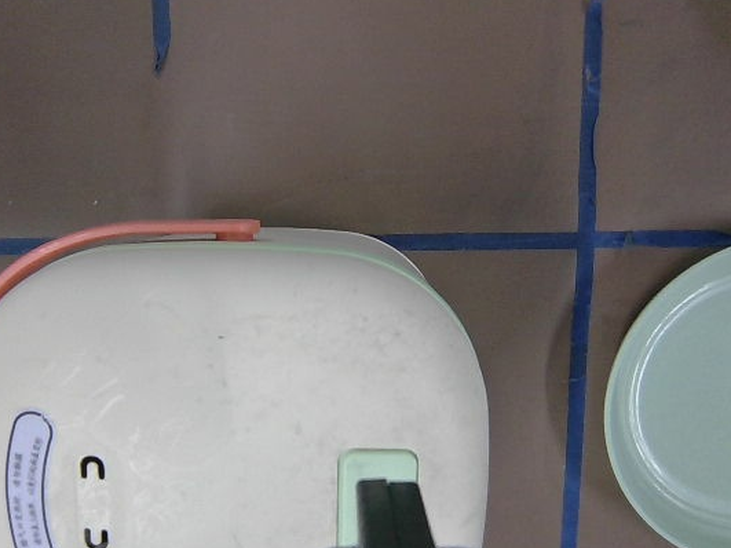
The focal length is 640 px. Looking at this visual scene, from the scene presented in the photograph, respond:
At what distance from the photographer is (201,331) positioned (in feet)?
0.662

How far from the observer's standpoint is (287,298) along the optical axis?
0.667ft

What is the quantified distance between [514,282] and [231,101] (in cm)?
19.7

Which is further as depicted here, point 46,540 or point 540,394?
point 540,394

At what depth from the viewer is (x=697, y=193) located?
0.372 m

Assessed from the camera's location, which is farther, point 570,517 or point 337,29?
point 570,517

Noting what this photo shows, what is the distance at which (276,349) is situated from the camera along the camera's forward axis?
20.1 centimetres

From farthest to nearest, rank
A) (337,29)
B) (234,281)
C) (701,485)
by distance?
1. (701,485)
2. (337,29)
3. (234,281)

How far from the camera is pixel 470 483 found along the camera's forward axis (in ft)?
0.697

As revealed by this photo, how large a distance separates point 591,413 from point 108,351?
29.8 centimetres

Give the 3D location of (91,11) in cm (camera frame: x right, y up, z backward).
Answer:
(-15.7, 15.0, -36.1)

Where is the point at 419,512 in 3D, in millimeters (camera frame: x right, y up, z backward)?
(12, -53, -140)

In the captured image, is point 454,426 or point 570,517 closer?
point 454,426

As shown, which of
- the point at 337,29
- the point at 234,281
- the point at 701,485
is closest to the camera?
the point at 234,281

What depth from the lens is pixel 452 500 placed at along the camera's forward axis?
211 mm

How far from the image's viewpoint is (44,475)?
8.13 inches

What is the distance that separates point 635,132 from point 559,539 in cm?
25.3

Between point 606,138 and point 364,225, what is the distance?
14.6 cm

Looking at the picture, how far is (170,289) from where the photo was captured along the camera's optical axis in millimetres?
205

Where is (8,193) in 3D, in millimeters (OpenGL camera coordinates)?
(-215, 49, -377)

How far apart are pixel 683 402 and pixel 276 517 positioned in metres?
0.277

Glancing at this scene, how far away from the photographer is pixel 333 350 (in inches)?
7.94

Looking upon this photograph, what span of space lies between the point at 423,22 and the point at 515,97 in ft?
0.219
